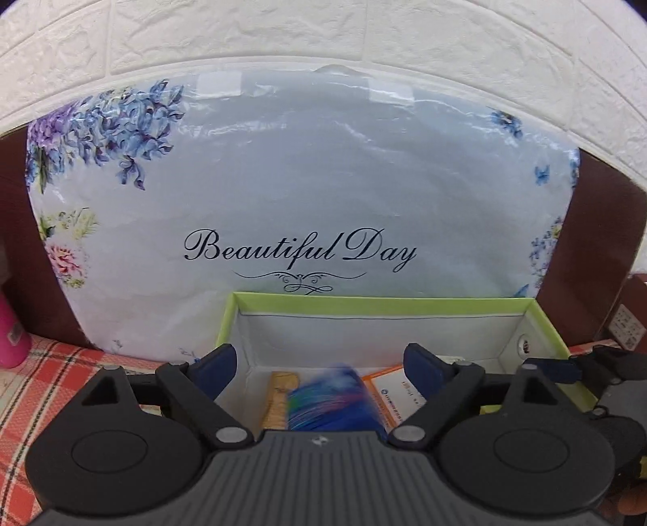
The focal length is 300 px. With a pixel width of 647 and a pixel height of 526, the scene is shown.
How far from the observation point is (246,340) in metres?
0.25

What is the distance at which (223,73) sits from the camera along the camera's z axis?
153mm

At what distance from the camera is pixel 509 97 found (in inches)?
6.87

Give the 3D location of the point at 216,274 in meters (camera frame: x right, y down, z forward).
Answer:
(-0.079, 0.000, 0.222)

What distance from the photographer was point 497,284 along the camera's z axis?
0.24m

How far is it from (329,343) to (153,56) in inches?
10.74

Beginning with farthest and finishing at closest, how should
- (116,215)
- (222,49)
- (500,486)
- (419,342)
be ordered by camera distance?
(419,342)
(116,215)
(222,49)
(500,486)

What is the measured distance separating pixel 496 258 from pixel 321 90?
0.19 metres

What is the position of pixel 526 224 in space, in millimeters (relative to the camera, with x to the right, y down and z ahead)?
(176, -42, 209)

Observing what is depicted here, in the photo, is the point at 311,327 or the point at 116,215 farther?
the point at 311,327

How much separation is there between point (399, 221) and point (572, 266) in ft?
0.72

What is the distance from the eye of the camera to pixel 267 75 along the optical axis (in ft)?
0.51

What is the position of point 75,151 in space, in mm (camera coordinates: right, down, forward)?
(-184, -92, 157)

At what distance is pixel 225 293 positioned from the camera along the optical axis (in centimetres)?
23.2

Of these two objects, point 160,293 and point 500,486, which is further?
point 160,293

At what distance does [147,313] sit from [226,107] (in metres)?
0.19

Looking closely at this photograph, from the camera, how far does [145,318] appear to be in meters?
0.25

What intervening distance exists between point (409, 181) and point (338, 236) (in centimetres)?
6.3

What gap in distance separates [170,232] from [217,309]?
77mm

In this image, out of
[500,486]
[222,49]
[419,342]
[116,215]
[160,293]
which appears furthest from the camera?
[419,342]

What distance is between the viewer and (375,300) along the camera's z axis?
0.23 metres

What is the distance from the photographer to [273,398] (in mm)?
218

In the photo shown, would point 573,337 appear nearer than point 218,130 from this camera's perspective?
No
